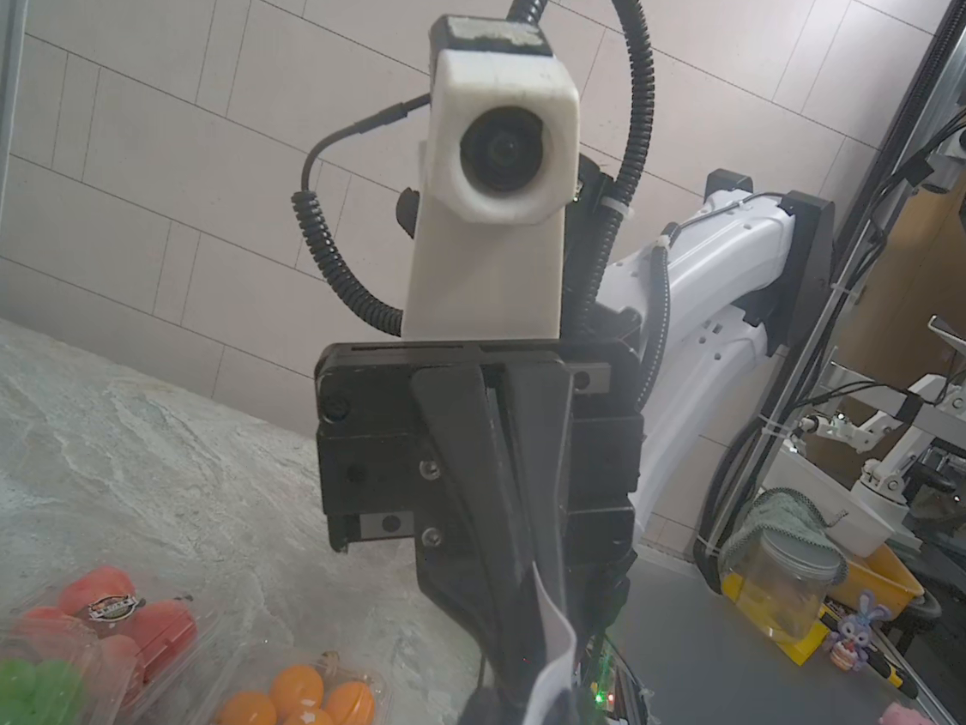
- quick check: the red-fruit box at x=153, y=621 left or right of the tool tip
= left
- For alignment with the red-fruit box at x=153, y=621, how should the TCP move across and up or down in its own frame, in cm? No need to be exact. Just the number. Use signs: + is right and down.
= -23, 19
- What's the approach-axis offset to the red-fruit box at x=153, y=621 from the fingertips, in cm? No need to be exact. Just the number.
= 18
